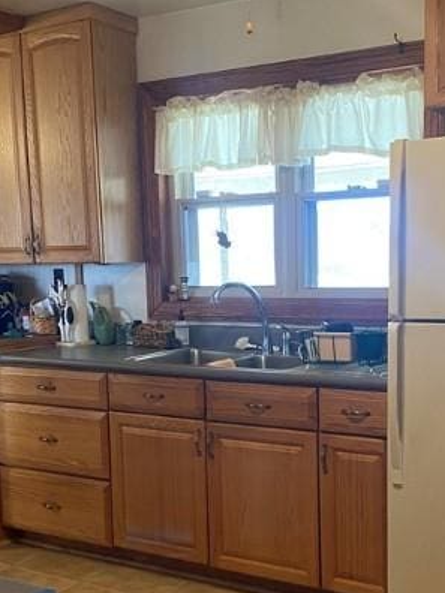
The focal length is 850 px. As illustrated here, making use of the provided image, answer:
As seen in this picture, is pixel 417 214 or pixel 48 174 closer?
pixel 417 214

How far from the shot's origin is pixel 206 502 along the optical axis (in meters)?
3.19

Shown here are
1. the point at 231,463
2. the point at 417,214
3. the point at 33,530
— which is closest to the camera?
the point at 417,214

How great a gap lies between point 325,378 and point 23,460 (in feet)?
5.09

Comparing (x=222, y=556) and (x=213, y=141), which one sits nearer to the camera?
(x=222, y=556)

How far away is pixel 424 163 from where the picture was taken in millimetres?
2482

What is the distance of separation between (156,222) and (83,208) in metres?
0.35

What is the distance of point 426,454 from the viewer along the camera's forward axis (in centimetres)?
250

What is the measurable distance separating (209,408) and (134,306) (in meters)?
1.10

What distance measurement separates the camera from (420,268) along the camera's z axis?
98.2 inches

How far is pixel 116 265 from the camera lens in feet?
13.7

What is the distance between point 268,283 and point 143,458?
38.6 inches

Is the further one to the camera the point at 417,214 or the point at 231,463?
the point at 231,463

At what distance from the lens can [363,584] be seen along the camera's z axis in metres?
2.83

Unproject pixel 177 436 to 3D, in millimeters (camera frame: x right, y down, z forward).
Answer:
(-172, 537, 3246)

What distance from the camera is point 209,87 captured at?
387 centimetres

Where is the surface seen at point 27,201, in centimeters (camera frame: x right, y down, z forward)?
(-90, -43, 406)

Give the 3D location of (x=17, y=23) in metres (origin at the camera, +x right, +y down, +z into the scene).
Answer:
(-0.92, -1.22, 4.03)

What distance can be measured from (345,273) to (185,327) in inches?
30.8

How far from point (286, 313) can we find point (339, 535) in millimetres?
1100

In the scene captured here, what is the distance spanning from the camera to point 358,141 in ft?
11.3

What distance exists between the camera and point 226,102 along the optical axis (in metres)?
3.79

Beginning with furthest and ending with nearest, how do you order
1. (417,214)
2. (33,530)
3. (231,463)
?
(33,530) > (231,463) > (417,214)
